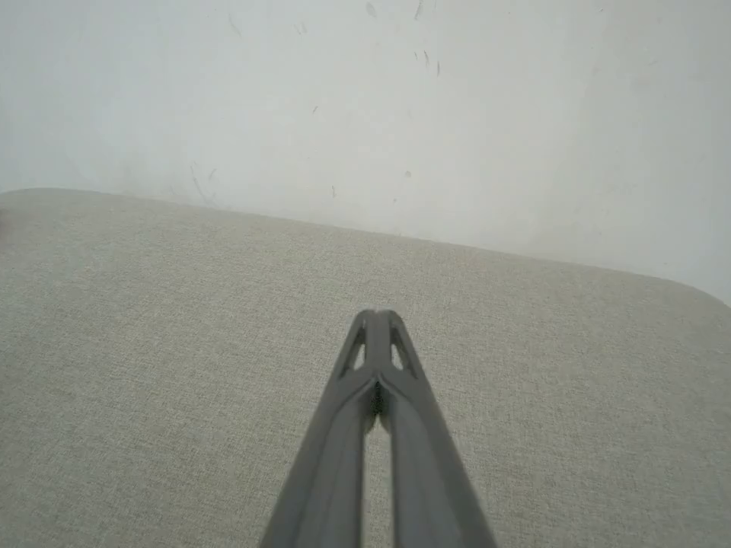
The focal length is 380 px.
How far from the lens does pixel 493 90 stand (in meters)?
0.501

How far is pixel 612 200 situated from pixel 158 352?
0.610 m

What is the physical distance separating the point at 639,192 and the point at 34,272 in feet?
2.466

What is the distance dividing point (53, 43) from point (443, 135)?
0.657 metres

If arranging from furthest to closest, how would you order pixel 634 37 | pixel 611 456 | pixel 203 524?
pixel 634 37, pixel 611 456, pixel 203 524

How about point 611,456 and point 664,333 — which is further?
point 664,333

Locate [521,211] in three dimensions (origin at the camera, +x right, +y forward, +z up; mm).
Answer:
(247, 586, 100)

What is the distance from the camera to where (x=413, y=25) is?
48.2 cm

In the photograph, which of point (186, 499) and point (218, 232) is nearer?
point (186, 499)

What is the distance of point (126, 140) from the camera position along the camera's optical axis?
68.2 cm

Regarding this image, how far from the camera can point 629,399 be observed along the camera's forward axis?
0.283 m

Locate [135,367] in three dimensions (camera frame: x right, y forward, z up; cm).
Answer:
(-16.8, 27.8, -6.9)

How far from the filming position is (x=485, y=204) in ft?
1.944

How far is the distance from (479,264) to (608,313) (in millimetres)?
142

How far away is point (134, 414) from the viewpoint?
252 mm

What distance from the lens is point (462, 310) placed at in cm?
35.6

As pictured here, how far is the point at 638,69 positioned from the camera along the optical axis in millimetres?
447

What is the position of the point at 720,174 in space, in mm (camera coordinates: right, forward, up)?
(496, 489, 139)

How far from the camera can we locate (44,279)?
1.179ft

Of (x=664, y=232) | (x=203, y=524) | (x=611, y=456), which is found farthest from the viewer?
(x=664, y=232)

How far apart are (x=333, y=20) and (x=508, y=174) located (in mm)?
327

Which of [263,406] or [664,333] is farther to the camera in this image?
[664,333]

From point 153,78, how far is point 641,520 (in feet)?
2.595
